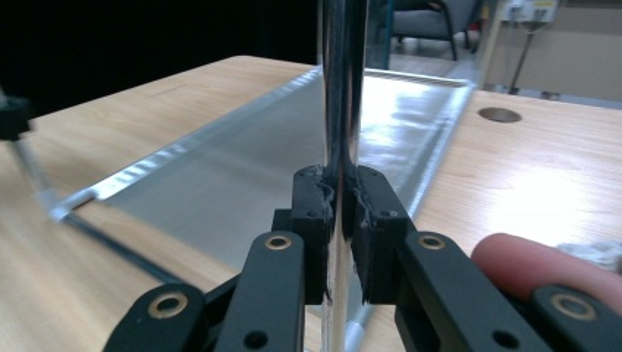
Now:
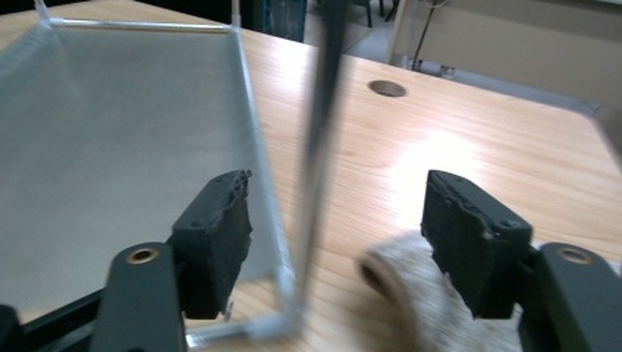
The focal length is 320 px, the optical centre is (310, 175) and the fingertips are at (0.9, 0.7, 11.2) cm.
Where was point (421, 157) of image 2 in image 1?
[549, 179]
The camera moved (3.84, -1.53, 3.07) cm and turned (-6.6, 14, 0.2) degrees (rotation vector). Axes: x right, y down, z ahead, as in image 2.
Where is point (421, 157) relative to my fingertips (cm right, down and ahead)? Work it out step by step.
Match in image 1: (549, 179)
Lens distortion: small, but there's too little parallax to triangulate reliably
Depth by eye ≈ 29.6 cm
Right of the camera = (x - centre x) × depth / focal length = (421 - 310) × 29.6 / 320 = 10.3 cm
Down from the camera = (y - centre y) × depth / focal length = (157 - 175) × 29.6 / 320 = -1.7 cm
From the fingertips = (right, down, depth) - fingertips = (10.3, -1.7, 29.6) - (0.9, 0.7, 11.2) = (9.4, -2.4, 18.4) cm
Would closing now pinch that exact spot? no
